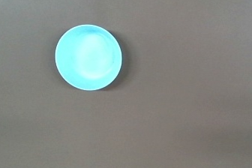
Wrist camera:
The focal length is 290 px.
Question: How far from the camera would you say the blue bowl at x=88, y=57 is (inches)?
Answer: Around 22.2 in.

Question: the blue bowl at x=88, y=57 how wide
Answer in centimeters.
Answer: Around 12.3 cm.

